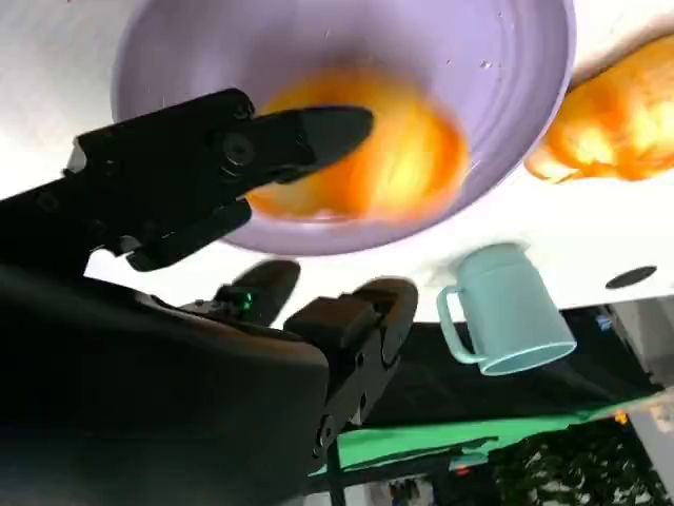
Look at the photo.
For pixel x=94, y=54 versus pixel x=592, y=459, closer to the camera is pixel x=94, y=54.
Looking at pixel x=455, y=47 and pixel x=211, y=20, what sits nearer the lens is pixel x=211, y=20.
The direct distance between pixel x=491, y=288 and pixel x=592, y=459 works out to 136.9 inches.
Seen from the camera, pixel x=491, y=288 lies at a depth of 13.5 inches.
